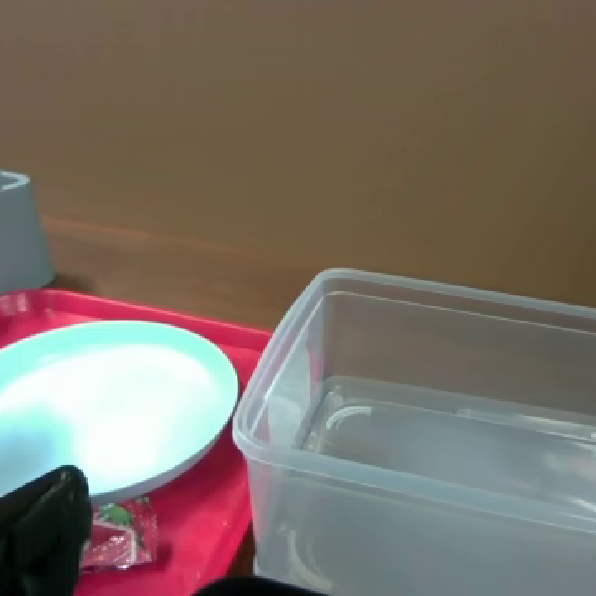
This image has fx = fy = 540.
Of left or right, which half of the picture lacks the part of the light blue plate at (x=105, y=396)?
Answer: right
If you covered the half of the photo that doesn't show the part of the light blue plate at (x=105, y=396), which half would stay visible, right or left?
Answer: left
